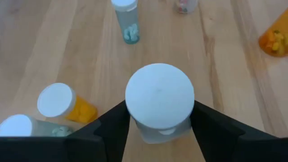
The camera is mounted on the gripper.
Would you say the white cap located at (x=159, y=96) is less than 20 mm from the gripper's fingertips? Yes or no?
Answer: no
